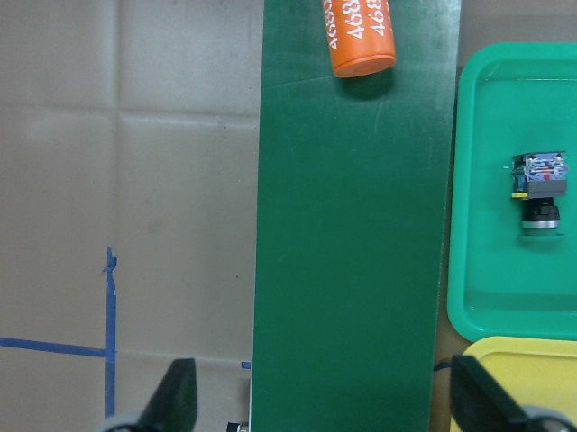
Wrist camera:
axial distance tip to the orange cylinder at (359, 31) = 14 centimetres
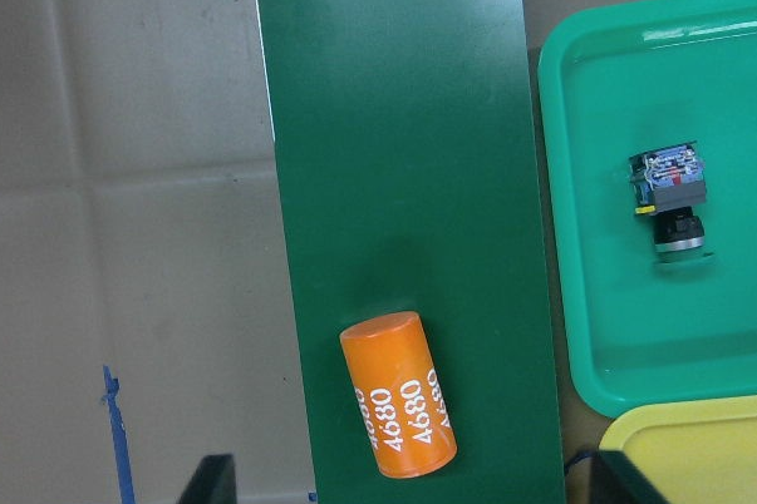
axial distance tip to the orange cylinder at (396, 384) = 15 centimetres
